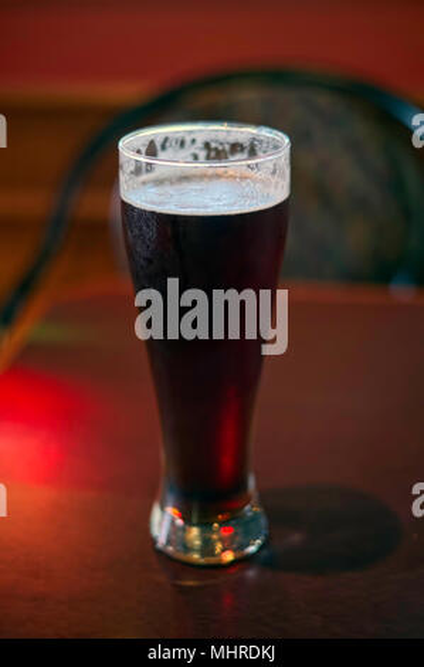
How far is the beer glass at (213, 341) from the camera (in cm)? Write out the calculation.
Opposite edges: (202, 121), (202, 564)
Physical size ≈ 29.0 cm
Apparent size = 564 − 121 = 443 px
Focal length ≈ 970 px
Depth = focal length × physical size / apparent size = 970 × 29.0 / 443 = 63.5 cm
